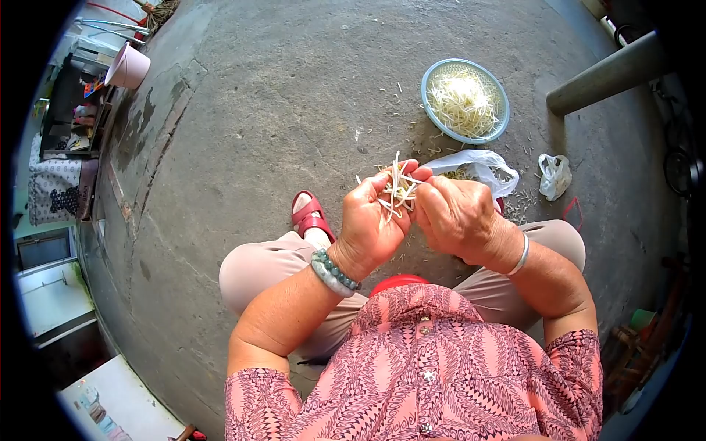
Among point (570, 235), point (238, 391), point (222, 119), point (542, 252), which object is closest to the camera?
point (238, 391)

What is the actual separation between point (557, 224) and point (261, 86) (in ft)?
3.28

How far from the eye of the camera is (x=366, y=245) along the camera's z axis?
0.25 metres

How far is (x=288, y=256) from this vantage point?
0.35 metres

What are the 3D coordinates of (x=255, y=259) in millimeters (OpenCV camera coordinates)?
(-152, 63, 297)

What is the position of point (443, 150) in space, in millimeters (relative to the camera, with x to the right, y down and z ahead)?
(268, -213, 676)

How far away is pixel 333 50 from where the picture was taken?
682 millimetres

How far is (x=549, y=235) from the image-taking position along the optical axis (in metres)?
0.28

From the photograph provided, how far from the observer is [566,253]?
25.7 cm

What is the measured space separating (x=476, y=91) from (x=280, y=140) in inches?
25.96

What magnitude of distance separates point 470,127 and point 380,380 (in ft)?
2.16

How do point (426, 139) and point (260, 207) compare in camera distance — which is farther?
point (260, 207)

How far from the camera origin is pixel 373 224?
0.25 m

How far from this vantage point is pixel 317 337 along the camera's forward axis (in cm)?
33.5

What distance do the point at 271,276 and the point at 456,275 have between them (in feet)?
2.02

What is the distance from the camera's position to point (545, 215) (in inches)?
25.69

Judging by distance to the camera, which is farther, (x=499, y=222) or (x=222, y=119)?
(x=222, y=119)

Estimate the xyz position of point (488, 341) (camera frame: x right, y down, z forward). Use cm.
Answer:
(15.2, 15.0, 20.6)

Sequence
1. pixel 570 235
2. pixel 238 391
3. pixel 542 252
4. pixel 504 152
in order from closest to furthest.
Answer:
pixel 238 391 → pixel 542 252 → pixel 570 235 → pixel 504 152

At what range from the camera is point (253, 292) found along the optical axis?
275mm

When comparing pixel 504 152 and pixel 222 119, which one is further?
pixel 222 119

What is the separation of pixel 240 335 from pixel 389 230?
234 millimetres

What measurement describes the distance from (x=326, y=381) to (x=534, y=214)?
857 millimetres
